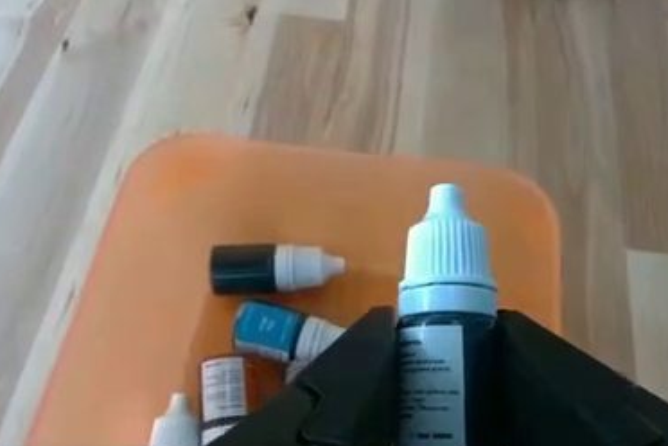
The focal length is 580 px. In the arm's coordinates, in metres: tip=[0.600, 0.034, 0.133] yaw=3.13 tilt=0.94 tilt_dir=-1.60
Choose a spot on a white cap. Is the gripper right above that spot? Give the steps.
White cap: pixel (448, 252)
Spot straight below the gripper: (454, 340)
Error right in the picture: about -0.002 m
Error up in the picture: about 0.008 m
Picture right, in the arm's axes = (cos(yaw), sin(yaw)) = (cos(3.13), sin(3.13)) = (-1.000, 0.012)
Picture up, in the arm's axes = (-sin(yaw), cos(yaw)) = (-0.012, -1.000)
Move = error right * picture right + error up * picture up = -0.002 * (-1.000, 0.012) + 0.008 * (-0.012, -1.000) = (0.002, -0.008) m
Goal = tip + move = (0.600, 0.034) + (0.002, -0.008) = (0.602, 0.026) m
Length of the move = sqrt(0.002^2 + (-0.008)^2) = 0.008 m
Lined up (within 0.02 m)? 0.008 < 0.02, so yes
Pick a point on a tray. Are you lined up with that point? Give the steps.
Tray: pixel (182, 252)
Spot straight below the gripper: (454, 340)
Error right in the picture: about -0.095 m
Error up in the picture: about 0.078 m
Picture right, in the arm's axes = (cos(yaw), sin(yaw)) = (cos(3.13), sin(3.13)) = (-1.000, 0.012)
Picture up, in the arm's axes = (-sin(yaw), cos(yaw)) = (-0.012, -1.000)
Move = error right * picture right + error up * picture up = -0.095 * (-1.000, 0.012) + 0.078 * (-0.012, -1.000) = (0.094, -0.079) m
Goal = tip + move = (0.600, 0.034) + (0.094, -0.079) = (0.694, -0.045) m
Length of the move = sqrt(0.094^2 + (-0.079)^2) = 0.123 m
Lined up (within 0.02 m)? 0.123 >= 0.02, so no
